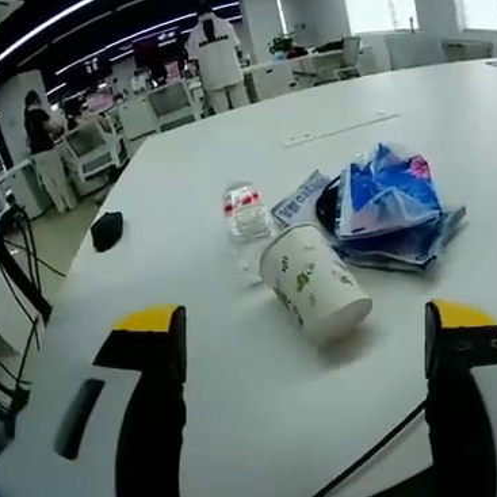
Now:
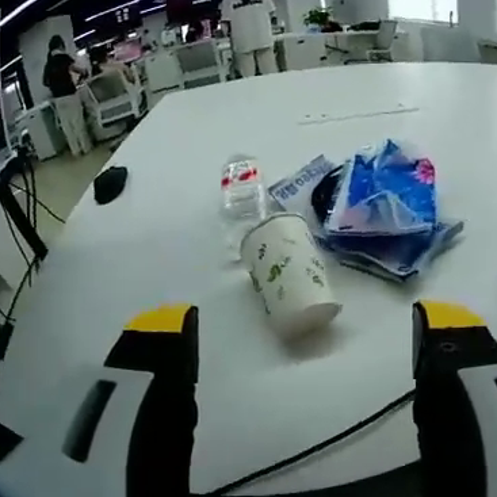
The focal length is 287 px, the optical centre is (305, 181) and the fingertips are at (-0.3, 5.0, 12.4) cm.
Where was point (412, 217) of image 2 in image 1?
[419, 208]
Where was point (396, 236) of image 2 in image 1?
[407, 228]
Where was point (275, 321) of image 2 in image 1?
[310, 329]
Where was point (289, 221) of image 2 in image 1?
[305, 230]
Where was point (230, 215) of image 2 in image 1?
[239, 241]
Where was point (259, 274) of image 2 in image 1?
[285, 287]
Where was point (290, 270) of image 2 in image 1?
[317, 275]
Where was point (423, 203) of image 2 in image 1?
[424, 195]
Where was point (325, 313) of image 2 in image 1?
[360, 310]
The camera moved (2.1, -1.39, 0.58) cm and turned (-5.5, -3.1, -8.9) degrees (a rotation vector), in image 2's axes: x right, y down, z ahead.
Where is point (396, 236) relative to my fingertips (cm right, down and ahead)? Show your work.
In image 1: (407, 228)
Lens distortion: too large to triangulate
Estimated depth ~ 25.9 cm
Right of the camera ~ 8.6 cm
Down from the camera ~ 5.2 cm
Offset = (right, down, depth) - fingertips = (8.6, 5.2, 25.9) - (-0.3, 5.0, 12.4) = (8.9, 0.2, 13.5) cm
Between the fingers? no
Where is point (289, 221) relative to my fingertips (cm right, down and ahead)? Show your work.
In image 1: (305, 230)
Lens distortion: small
Corrected for the turn = (305, 230) rotated by (5.5, 3.1, 8.9) degrees = (315, 203)
Parallax in x = 315 - 289 = 26 px
Pixels from centre = 315 - 305 = 10 px
Depth = (focal length * move right - pixels from centre * move ahead) / parallax = (287 * 2.1 - 10 * 0.58) / 26 = (602.7 - 5.8) / 26 = 596.9 / 26 = 23.0 cm
Right of the camera = (x - centre x) * depth / focal length = (289 - 305) * 23.0 / 287 = -1.3 cm
Down from the camera = (y - centre y) * depth / focal length = (221 - 181) * 23.0 / 287 = 3.2 cm
Offset = (right, down, depth) - fingertips = (-1.3, 3.2, 23.0) - (-0.3, 5.0, 12.4) = (-1.0, -1.8, 10.6) cm
Between the fingers? no
